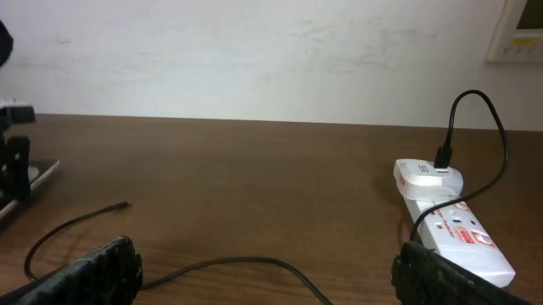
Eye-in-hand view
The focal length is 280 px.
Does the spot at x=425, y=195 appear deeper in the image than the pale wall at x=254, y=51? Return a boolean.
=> False
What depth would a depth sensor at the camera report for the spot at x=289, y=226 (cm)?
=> 34.1
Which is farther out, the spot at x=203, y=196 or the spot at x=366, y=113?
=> spot at x=366, y=113
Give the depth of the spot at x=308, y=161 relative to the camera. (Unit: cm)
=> 47.7
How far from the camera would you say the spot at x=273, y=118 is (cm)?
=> 63.3
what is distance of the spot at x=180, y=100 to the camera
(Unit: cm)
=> 63.9
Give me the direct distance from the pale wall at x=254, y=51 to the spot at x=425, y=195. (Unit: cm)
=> 41.4
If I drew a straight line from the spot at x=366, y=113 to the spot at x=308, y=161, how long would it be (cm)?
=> 21.7
